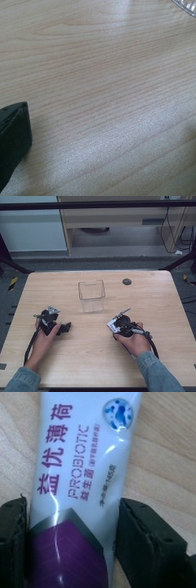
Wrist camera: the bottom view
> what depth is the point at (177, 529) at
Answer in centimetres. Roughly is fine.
12 cm.
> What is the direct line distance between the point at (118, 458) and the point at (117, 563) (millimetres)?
40 mm.
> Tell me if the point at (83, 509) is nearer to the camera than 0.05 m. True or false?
False.
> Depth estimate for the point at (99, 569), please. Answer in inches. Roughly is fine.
3 in.
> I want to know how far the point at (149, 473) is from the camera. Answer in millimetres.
123 mm.
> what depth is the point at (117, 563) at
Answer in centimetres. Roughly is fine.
10 cm.
